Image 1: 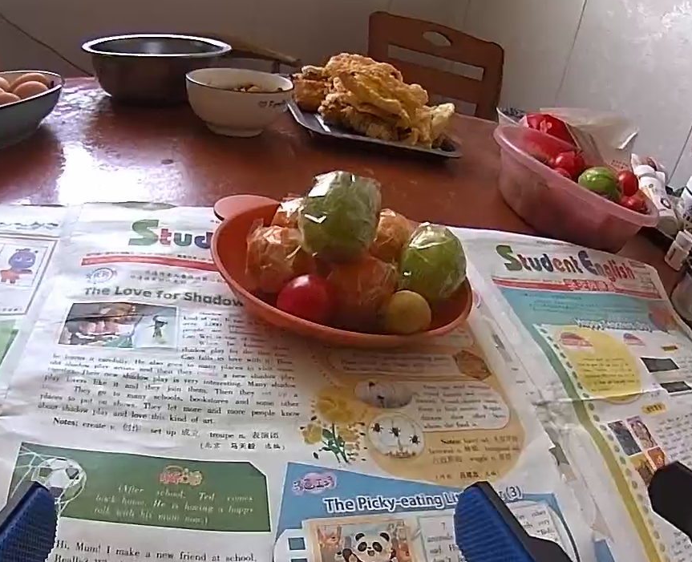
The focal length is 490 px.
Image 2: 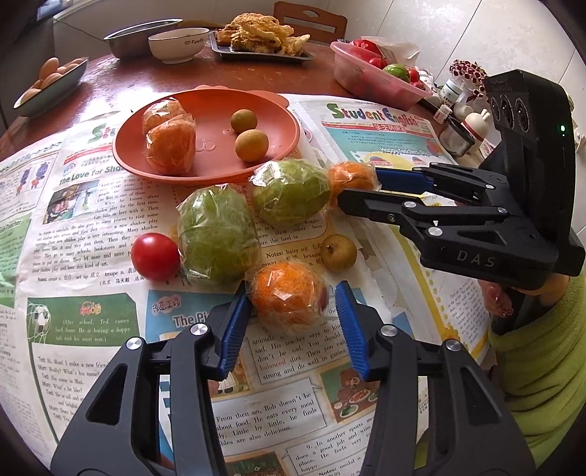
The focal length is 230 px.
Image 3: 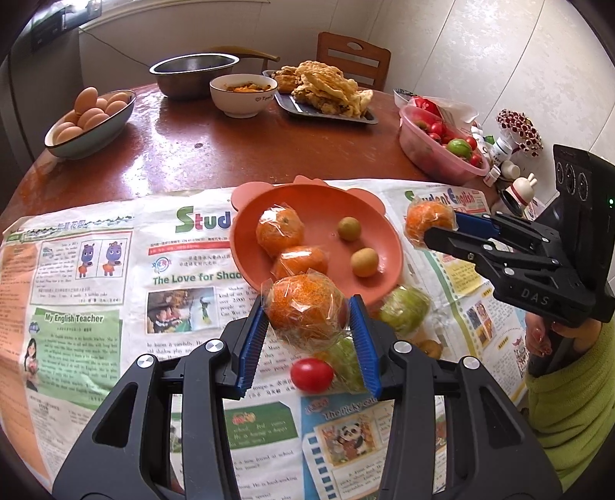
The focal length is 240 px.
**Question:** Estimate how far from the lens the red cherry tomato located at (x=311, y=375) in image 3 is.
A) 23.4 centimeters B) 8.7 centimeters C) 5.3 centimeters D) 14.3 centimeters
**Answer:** D

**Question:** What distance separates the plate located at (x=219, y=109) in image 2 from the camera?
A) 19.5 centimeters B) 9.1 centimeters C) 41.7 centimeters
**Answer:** A

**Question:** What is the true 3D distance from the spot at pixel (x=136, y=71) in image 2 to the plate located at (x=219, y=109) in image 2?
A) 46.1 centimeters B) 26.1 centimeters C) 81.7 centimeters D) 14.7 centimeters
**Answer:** B

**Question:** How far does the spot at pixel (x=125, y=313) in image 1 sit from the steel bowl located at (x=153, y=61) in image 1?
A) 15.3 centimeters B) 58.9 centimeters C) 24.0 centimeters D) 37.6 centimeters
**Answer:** D

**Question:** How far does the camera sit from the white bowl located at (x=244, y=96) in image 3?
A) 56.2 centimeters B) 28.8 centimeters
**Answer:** B

